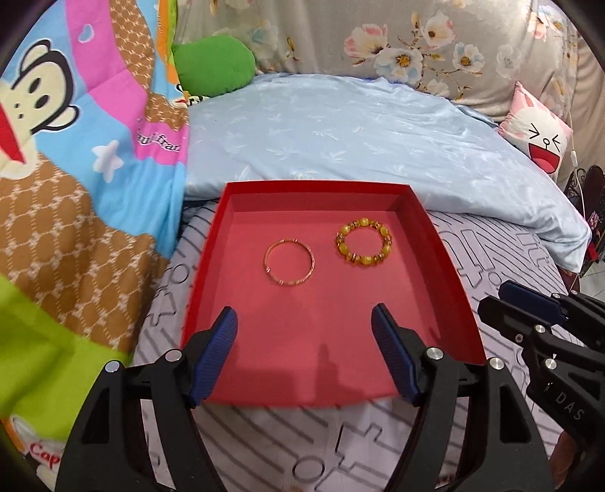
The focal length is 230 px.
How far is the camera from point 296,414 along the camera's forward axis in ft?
0.50

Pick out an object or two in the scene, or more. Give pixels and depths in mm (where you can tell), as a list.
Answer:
- shallow red cardboard tray (206, 257): 206 mm
- bright cartoon-monkey blanket (56, 150)
- folded pale-blue quilt (340, 132): 406 mm
- thin rose-gold metal bangle (290, 261)

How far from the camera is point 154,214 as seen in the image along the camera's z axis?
0.26 m

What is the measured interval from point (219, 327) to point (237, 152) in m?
0.31

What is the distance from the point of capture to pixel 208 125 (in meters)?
0.43

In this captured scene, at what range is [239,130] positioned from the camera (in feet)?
1.32

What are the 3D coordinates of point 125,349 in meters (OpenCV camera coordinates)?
(-0.184, 0.107, 0.173)

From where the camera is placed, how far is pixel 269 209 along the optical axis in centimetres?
30.4

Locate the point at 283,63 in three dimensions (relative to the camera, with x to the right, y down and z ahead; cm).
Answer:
(-7.6, -75.6, 74.1)

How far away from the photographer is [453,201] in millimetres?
299

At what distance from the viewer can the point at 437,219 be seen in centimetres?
30.9

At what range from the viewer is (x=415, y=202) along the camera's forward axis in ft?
0.87

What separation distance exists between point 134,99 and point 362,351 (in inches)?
19.83

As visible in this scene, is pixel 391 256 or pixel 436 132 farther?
pixel 436 132

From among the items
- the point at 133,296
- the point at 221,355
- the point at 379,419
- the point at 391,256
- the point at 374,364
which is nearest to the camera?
the point at 221,355

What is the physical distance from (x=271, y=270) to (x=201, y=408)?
0.16 metres

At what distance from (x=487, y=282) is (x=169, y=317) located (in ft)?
1.25

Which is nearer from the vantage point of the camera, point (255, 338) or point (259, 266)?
point (255, 338)
